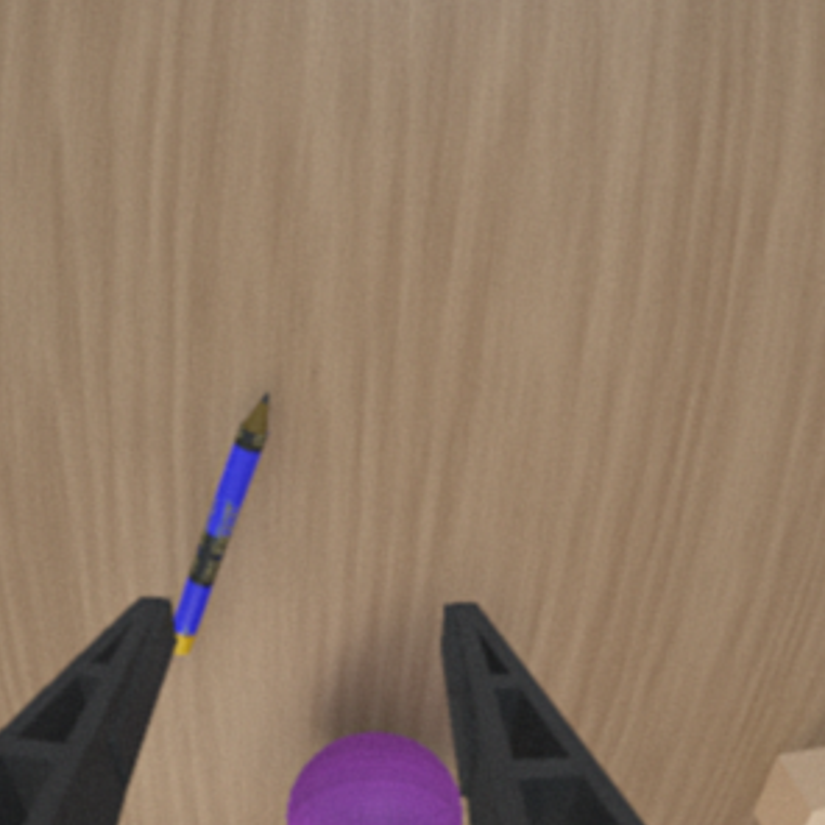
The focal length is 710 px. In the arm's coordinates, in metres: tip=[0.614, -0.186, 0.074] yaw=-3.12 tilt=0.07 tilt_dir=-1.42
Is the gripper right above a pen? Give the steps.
Pen: at (221, 525)
Where the gripper would land: (333, 450)
Gap right in the picture ≈ -0.038 m
Gap up in the picture ≈ -0.023 m
Picture right, in the arm's axes = (cos(yaw), sin(yaw)) = (cos(-3.12), sin(-3.12)) = (-1.000, -0.022)
Picture up, in the arm's axes = (-sin(yaw), cos(yaw)) = (0.022, -1.000)
Move = gap right × picture right + gap up × picture up = -0.038 × (-1.000, -0.022) + (-0.023) × (0.022, -1.000) = (0.037, 0.024) m
Target = tip + move = (0.614, -0.186) + (0.037, 0.024) = (0.651, -0.162) m
Length of the move = √(0.037² + 0.024²) = 0.044 m
Lined up (within 0.02 m)? 0.044 ≥ 0.02, so no
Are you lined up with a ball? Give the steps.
Ball: at (374, 818)
Where the gripper would land: (333, 450)
Gap right in the picture ≈ 0.015 m
Gap up in the picture ≈ -0.108 m
Picture right, in the arm's axes = (cos(yaw), sin(yaw)) = (cos(-3.12), sin(-3.12)) = (-1.000, -0.022)
Picture up, in the arm's axes = (-sin(yaw), cos(yaw)) = (0.022, -1.000)
Move = gap right × picture right + gap up × picture up = 0.015 × (-1.000, -0.022) + (-0.108) × (0.022, -1.000) = (-0.017, 0.108) m
Target = tip + move = (0.614, -0.186) + (-0.017, 0.108) = (0.597, -0.078) m
Length of the move = √((-0.017)² + 0.108²) = 0.109 m
Lined up (within 0.02 m)? 0.109 ≥ 0.02, so no
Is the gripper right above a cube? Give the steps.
Cube: at (815, 804)
Where the gripper would land: (333, 450)
Gap right in the picture ≈ 0.213 m
Gap up in the picture ≈ -0.147 m
Picture right, in the arm's axes = (cos(yaw), sin(yaw)) = (cos(-3.12), sin(-3.12)) = (-1.000, -0.022)
Picture up, in the arm's axes = (-sin(yaw), cos(yaw)) = (0.022, -1.000)
Move = gap right × picture right + gap up × picture up = 0.213 × (-1.000, -0.022) + (-0.147) × (0.022, -1.000) = (-0.216, 0.142) m
Target = tip + move = (0.614, -0.186) + (-0.216, 0.142) = (0.398, -0.044) m
Length of the move = √((-0.216)² + 0.142²) = 0.258 m
Lined up (within 0.02 m)? 0.258 ≥ 0.02, so no
